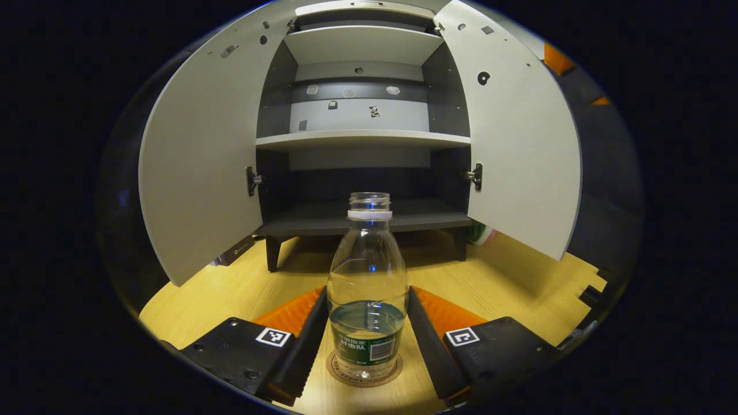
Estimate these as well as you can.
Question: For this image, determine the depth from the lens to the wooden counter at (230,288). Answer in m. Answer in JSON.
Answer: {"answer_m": 0.289}

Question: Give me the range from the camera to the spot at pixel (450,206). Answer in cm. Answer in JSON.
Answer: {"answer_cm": 47.6}

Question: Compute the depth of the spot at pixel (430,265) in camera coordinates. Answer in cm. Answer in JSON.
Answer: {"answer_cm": 41.4}

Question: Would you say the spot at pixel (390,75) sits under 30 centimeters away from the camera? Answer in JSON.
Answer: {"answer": false}

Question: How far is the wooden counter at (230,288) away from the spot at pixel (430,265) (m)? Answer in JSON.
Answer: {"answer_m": 0.477}

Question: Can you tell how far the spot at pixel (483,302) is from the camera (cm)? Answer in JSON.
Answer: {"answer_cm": 26.0}

